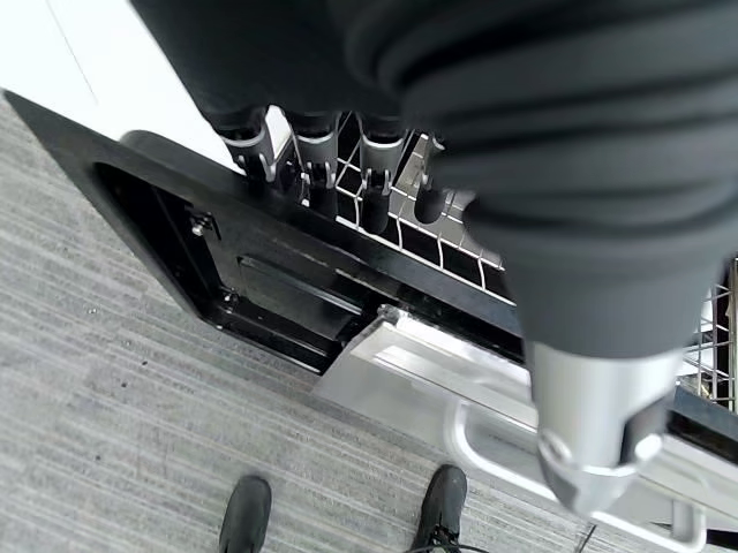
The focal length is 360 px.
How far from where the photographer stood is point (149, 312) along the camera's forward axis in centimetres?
65.8

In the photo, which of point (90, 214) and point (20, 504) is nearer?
point (20, 504)

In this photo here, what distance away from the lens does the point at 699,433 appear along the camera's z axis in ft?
0.53

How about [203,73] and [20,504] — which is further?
[20,504]

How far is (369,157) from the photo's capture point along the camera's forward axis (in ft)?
0.48

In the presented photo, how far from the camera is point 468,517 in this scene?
664 millimetres

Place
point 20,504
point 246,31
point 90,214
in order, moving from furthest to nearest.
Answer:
point 90,214 → point 20,504 → point 246,31

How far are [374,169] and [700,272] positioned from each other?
0.13 meters

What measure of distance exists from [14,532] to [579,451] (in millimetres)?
821

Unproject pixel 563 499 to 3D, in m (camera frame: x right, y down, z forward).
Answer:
(0.043, 0.045, 0.079)

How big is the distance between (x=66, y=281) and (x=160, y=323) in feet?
0.60

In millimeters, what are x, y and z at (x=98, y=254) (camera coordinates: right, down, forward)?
(-513, -86, 672)

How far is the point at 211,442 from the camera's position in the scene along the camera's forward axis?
24.37 inches

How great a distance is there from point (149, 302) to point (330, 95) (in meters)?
0.72

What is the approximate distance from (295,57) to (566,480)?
9.9 centimetres

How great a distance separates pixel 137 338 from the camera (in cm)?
64.3

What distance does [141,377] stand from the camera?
627 millimetres

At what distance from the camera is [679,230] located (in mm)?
41

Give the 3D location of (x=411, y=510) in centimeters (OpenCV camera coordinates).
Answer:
(7.4, 38.8, 64.9)

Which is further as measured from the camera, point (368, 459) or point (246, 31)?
point (368, 459)

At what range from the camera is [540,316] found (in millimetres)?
57

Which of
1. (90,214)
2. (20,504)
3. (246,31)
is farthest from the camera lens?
(90,214)

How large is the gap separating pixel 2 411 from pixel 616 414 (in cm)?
84.1
